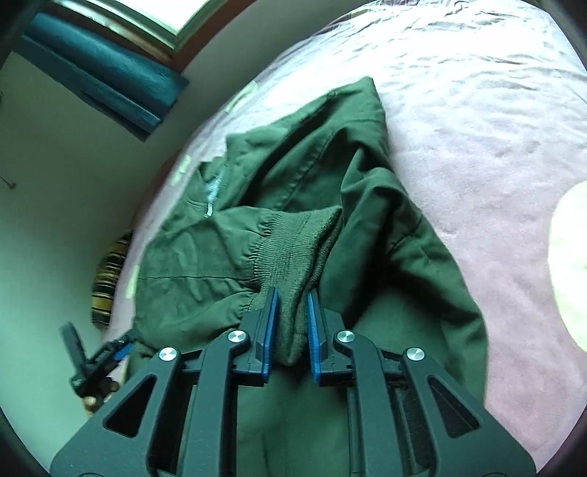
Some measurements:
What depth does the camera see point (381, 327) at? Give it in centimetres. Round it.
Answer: Approx. 10 cm
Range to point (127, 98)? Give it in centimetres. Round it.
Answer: Approx. 47 cm
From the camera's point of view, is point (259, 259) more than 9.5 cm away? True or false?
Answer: True
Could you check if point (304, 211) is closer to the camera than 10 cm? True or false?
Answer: False
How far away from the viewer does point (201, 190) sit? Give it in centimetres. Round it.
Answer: Approx. 33 cm
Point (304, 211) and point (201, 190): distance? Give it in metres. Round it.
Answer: Approx. 0.24 m
